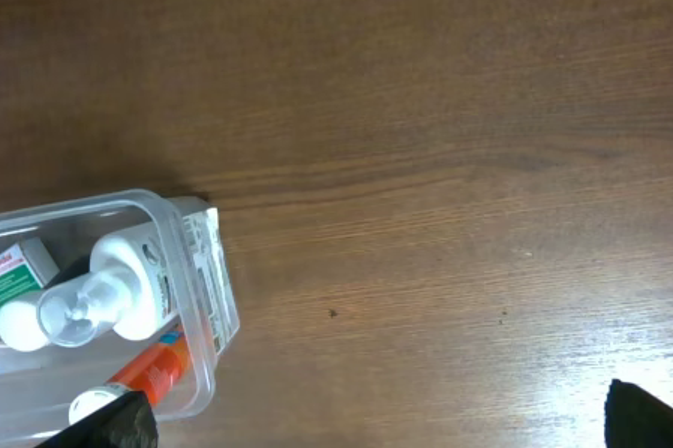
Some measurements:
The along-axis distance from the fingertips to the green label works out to 8.5 inches.
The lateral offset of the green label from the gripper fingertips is 9.5 inches to the left.
